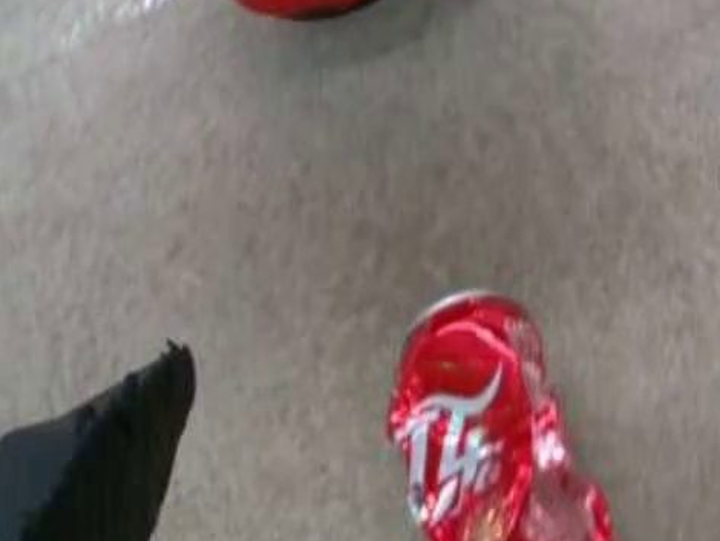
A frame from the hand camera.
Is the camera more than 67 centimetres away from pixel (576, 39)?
nope

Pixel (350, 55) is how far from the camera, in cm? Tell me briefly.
Pixel (350, 55) sits 41.2 centimetres from the camera.

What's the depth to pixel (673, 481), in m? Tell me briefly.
Along the camera's viewing axis, pixel (673, 481) is 0.264 metres out.

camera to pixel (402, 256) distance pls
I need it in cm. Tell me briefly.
The distance between the lens and pixel (402, 256) is 34.6 centimetres.

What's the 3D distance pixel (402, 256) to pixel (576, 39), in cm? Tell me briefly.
Measured in 3D, the distance from pixel (402, 256) to pixel (576, 39) is 12.6 centimetres.

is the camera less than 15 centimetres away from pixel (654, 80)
nope

